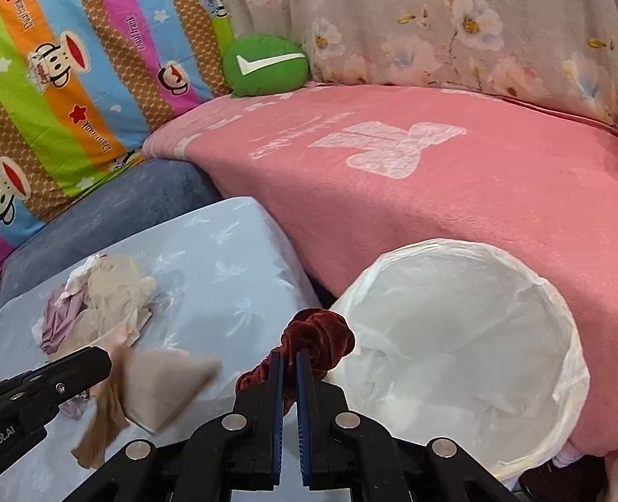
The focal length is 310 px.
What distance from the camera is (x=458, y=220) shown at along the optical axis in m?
0.323

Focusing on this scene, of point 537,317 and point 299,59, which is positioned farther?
point 299,59

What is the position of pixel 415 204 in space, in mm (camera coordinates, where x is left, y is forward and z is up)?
(-130, 358, 59)

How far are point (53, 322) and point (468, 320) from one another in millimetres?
505

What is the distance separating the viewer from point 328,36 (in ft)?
3.071

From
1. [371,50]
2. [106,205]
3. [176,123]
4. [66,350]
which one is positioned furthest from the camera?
[176,123]

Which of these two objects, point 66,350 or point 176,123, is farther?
point 176,123

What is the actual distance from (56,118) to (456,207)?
1.108 meters

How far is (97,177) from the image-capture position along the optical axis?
2.955 feet

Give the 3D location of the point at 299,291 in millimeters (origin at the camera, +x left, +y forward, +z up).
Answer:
(11, 349, -45)

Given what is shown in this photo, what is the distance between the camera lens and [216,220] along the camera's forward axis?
48.7 cm

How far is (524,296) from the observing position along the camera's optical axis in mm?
268

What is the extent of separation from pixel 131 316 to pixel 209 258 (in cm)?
13.7

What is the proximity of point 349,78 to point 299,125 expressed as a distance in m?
0.573

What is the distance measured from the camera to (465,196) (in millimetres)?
349

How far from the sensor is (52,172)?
2.424ft

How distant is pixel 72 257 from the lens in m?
0.594

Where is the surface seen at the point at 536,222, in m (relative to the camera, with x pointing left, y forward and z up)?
(-0.266, 0.288, 0.042)

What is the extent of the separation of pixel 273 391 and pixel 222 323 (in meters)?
0.235

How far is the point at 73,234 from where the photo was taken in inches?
25.32

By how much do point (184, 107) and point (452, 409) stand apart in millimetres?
1265

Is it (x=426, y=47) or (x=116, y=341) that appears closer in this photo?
(x=116, y=341)

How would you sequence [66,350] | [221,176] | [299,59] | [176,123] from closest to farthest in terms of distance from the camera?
[66,350] → [221,176] → [176,123] → [299,59]
